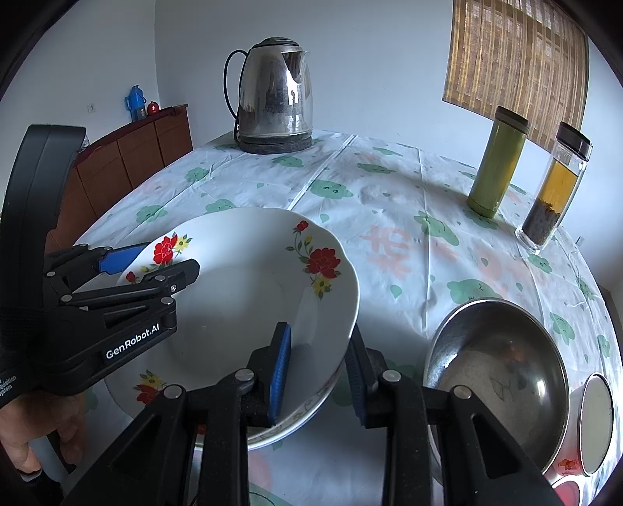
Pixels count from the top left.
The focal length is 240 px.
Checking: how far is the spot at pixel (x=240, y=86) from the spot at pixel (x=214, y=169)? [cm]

About 20.3cm.

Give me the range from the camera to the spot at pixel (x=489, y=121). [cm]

Its depth is about 105.7cm.

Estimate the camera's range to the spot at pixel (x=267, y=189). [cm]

Approximately 32.1cm.

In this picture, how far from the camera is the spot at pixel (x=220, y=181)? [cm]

Somewhere near 34.0cm.

